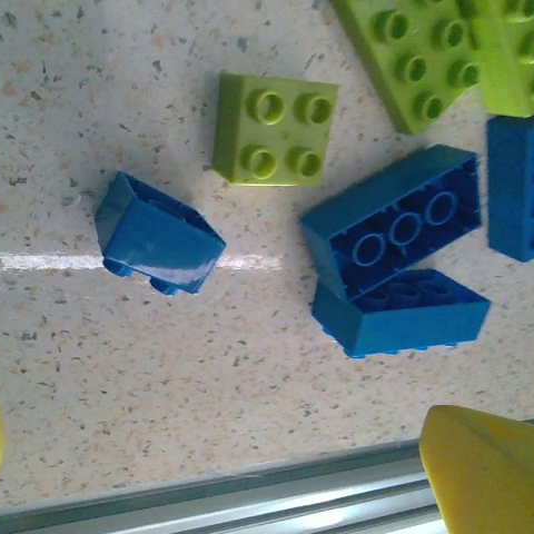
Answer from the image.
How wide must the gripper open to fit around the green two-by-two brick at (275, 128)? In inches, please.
1.4 in.

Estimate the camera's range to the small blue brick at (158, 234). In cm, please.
11.9 cm.

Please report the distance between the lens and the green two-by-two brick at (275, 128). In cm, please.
12.9 cm.

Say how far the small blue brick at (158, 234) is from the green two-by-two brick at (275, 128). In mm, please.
48 mm.

